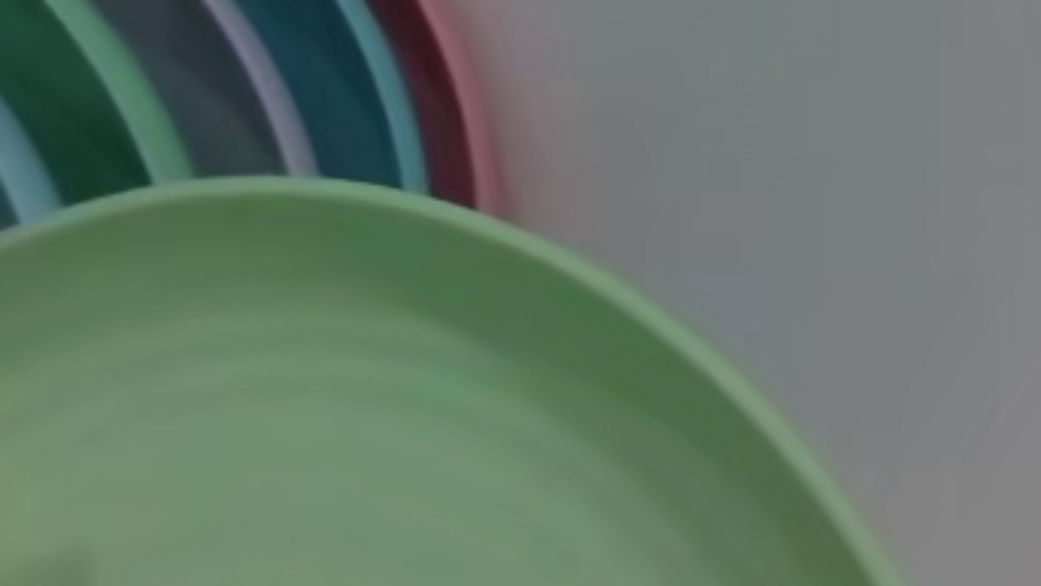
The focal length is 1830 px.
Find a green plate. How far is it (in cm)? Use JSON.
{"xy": [95, 119], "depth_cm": 38.9}
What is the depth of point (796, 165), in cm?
44.6
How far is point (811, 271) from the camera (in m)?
0.451
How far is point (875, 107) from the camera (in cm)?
43.1
